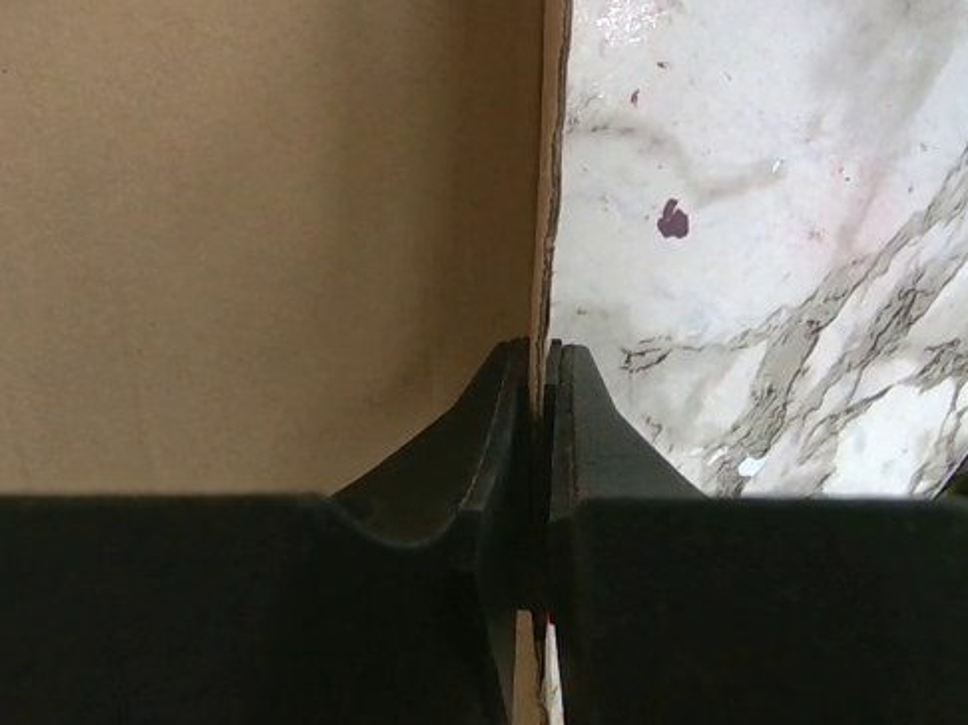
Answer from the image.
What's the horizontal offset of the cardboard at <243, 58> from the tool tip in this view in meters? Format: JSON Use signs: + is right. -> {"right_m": -0.051}
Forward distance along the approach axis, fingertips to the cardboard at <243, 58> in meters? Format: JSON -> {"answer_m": 0.031}
